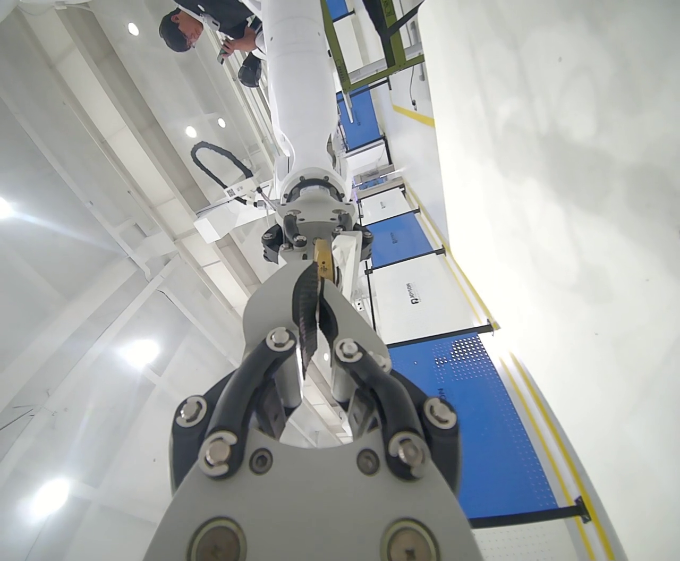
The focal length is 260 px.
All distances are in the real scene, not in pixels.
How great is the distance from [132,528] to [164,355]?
1.70 meters

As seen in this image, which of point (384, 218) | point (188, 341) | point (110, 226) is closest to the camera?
point (110, 226)

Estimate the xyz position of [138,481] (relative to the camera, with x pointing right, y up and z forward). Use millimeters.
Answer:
(-1833, -1987, 2363)

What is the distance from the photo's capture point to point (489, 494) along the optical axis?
4.943 feet

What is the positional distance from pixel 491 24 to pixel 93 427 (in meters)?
3.37

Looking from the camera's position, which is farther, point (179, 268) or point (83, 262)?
point (179, 268)

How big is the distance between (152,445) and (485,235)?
11.509 ft

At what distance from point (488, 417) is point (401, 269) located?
205.0 cm

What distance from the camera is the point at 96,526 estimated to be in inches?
75.46

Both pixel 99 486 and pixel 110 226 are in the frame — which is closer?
pixel 99 486

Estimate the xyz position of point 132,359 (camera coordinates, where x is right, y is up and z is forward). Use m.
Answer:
(-2.019, -0.820, 2.630)

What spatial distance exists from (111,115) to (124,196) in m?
0.94

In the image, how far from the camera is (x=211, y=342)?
12.174ft

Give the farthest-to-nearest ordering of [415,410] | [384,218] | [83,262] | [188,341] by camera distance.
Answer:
[384,218], [188,341], [83,262], [415,410]

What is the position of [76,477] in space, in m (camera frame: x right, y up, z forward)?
(-2.077, -1.653, 1.913)

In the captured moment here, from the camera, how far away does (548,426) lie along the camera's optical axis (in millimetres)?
1608

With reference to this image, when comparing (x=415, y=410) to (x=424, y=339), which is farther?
(x=424, y=339)

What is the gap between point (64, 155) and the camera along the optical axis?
248.2cm

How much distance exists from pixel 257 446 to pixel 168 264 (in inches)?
150.74

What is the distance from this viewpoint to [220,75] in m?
4.22

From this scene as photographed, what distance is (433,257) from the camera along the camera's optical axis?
11.378 feet

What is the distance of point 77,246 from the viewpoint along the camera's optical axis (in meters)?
2.46

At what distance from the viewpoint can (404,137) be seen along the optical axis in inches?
158.03
